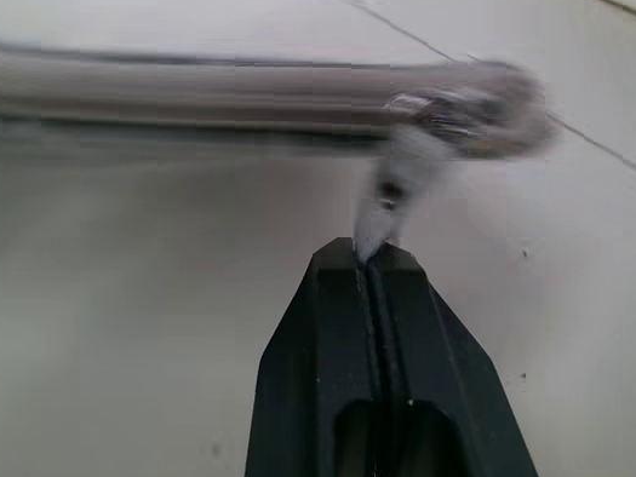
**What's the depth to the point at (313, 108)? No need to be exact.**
about 8 cm

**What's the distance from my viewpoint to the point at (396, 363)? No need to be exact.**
about 6 cm

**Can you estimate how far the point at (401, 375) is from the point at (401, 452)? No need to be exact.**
about 1 cm

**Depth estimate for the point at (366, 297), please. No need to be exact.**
about 7 cm

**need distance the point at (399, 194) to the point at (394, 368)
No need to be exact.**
about 3 cm

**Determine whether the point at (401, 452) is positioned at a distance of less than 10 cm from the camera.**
yes

